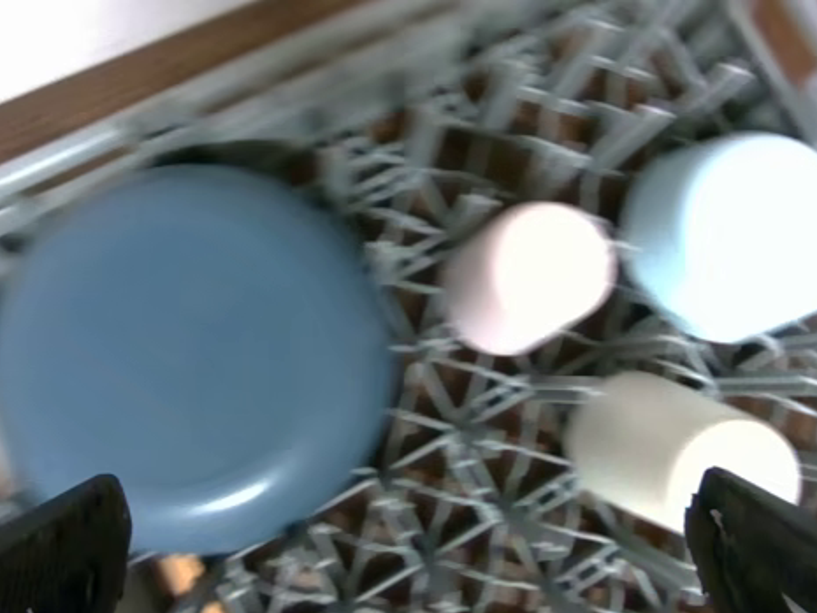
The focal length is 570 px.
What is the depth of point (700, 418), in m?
0.246
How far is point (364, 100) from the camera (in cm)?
34.2
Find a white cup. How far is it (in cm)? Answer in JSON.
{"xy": [652, 432], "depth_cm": 26.0}
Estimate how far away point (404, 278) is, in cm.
35.4
